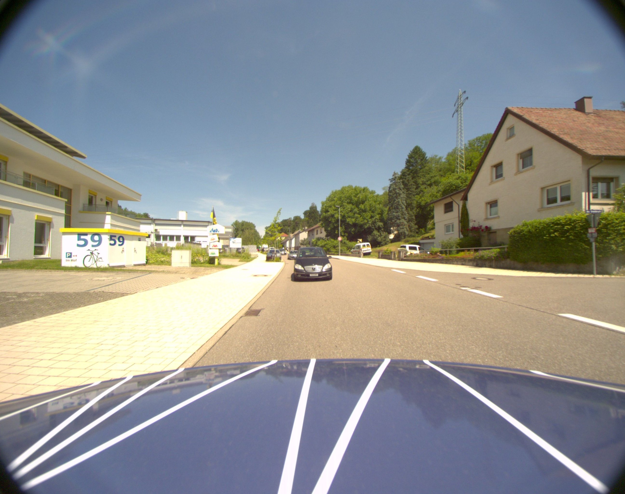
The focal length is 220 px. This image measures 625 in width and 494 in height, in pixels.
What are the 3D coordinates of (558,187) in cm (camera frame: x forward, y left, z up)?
(1288, -1434, 363)

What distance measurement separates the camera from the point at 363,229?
4131 cm

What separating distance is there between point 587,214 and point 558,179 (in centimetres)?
465

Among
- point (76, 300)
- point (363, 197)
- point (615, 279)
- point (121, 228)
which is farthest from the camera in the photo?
point (363, 197)

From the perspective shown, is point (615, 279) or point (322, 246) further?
point (322, 246)

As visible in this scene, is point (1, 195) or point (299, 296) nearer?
point (299, 296)

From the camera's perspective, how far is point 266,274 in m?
13.4

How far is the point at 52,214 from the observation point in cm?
1405

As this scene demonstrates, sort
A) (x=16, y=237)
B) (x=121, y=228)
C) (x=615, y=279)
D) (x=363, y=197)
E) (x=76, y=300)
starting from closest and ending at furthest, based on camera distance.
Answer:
(x=76, y=300) < (x=615, y=279) < (x=16, y=237) < (x=121, y=228) < (x=363, y=197)

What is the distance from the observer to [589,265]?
33.1ft

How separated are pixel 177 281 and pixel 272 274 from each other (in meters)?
5.13

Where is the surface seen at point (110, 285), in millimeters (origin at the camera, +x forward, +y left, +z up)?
(8337, 7735, -1388)

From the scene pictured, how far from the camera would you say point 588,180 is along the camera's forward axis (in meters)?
11.5

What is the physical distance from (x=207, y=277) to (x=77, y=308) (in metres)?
6.39

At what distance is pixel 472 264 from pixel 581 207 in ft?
18.5

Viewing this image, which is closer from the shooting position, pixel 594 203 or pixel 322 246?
pixel 594 203

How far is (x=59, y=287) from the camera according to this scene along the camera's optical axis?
25.1ft

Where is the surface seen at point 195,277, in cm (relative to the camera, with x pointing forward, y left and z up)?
(1154, 621, -145)

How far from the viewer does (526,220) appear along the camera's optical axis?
573 inches

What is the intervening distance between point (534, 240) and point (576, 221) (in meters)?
1.59

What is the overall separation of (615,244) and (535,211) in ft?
17.1

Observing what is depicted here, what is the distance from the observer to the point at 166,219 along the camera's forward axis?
43660 millimetres

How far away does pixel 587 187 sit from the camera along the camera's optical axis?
454 inches
